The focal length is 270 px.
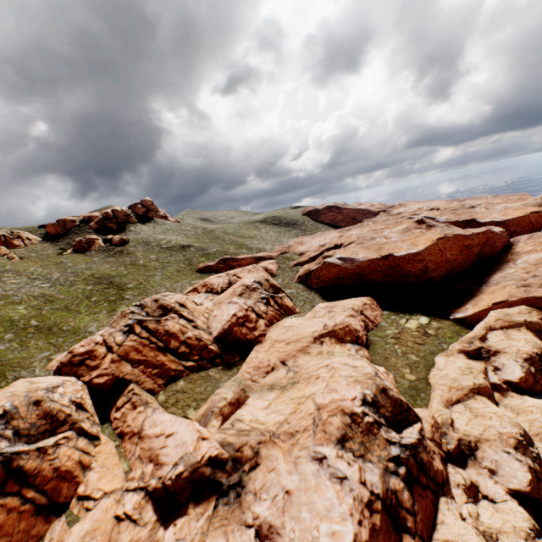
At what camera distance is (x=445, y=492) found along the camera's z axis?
19.0m

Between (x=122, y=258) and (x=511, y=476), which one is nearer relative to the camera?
(x=511, y=476)

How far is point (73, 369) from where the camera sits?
28531 millimetres

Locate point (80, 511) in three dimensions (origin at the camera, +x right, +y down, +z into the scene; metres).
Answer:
(-13.76, 17.30, 19.53)

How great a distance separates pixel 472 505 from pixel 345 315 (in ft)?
70.2

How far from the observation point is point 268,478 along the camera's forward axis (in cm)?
1944

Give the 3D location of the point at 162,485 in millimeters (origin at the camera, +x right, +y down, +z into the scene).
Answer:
(-7899, 15584, 19672)

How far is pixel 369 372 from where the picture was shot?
23.7m

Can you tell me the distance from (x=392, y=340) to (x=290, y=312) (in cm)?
1494

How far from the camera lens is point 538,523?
18875 millimetres

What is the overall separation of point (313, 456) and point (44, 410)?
71.7ft

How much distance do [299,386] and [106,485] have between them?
17.0 m

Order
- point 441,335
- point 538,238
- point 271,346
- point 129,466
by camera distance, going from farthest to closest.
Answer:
point 538,238 > point 441,335 > point 271,346 > point 129,466

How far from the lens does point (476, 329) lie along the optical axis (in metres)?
33.5

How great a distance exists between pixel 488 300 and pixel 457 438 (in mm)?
24724

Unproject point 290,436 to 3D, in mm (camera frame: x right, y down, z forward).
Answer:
(1583, 13173, 21562)

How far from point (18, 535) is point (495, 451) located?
1351 inches

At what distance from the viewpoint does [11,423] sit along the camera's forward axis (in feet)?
67.5

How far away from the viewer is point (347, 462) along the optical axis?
58.1ft

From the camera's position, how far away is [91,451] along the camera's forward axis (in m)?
22.8

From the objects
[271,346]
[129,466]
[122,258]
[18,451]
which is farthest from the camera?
[122,258]

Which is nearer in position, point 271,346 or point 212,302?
point 271,346
